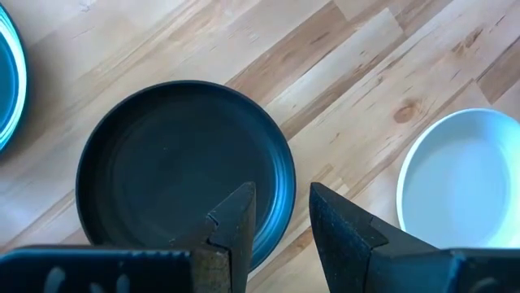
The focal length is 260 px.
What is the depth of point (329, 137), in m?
0.293
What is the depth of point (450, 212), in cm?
31.7
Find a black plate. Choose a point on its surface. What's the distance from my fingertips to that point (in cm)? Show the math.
Where the fingertips would meet: pixel (286, 194), depth ≈ 11.0 cm
Black plate: pixel (187, 141), depth ≈ 26.1 cm
Forward = object depth - fingertip depth = 26.1 - 11.0 = 15.1 cm
Right of the fingertips ≈ -8.4 cm
Down from the fingertips ≈ -2.7 cm
Distance = √(forward² + right² + down²) = √(15.1² + (-8.4)² + (-2.7)²) = 17.5 cm
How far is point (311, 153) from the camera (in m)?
0.290
